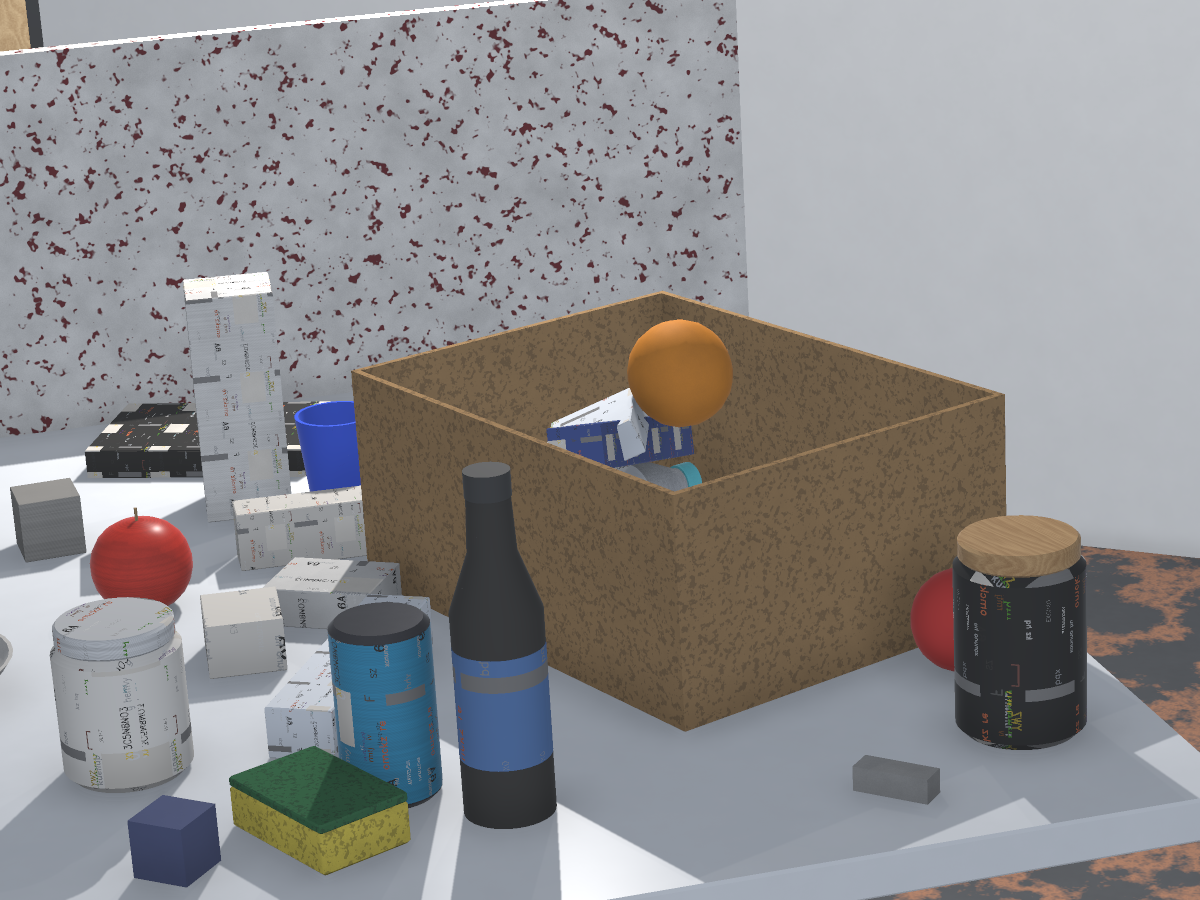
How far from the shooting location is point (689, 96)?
279.5 centimetres

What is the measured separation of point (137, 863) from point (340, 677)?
0.173 metres

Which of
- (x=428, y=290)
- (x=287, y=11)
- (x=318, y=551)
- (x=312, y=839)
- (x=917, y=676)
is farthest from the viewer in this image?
(x=287, y=11)

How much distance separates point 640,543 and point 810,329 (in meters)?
2.923

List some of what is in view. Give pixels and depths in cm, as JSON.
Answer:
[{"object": "box", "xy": [243, 632], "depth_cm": 214.8}, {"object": "can", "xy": [387, 696], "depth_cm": 190.0}]

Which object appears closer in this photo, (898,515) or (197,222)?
(898,515)

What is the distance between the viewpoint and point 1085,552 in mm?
4787

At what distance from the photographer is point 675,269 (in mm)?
2843

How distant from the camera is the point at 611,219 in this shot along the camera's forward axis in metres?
2.812

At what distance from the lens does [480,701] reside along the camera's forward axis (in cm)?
186.9

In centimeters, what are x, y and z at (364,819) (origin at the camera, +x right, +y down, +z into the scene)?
(-14.6, 22.9, 185.6)

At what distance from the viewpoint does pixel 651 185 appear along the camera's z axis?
281.2 centimetres

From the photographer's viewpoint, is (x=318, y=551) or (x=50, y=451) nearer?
(x=318, y=551)

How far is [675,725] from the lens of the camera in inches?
79.89

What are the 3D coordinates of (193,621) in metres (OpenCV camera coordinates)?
(-0.308, 0.130, 2.265)

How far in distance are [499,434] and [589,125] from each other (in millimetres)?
719

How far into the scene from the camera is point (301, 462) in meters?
2.569

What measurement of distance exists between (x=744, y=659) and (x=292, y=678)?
12.21 inches
